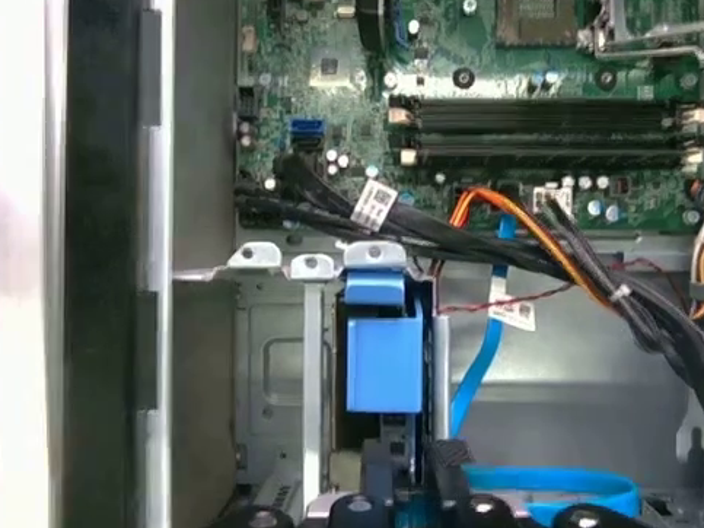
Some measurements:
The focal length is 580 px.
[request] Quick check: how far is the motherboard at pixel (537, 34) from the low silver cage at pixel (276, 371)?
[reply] 0.228 m
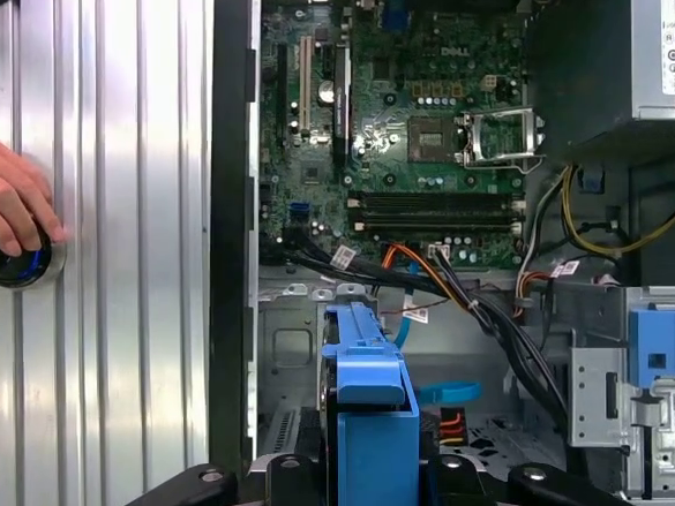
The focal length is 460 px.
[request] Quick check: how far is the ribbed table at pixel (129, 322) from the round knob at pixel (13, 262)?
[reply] 0.109 m
